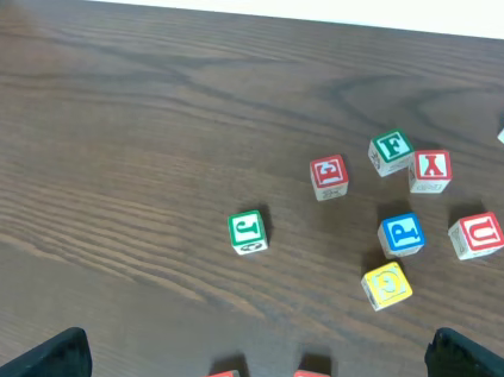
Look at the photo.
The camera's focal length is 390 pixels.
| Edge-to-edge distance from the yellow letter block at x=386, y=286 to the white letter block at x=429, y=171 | 7.9 cm |
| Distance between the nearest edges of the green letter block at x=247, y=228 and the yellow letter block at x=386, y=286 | 9.0 cm |
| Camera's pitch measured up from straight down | 26 deg |
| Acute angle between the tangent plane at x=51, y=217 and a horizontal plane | 0 deg |
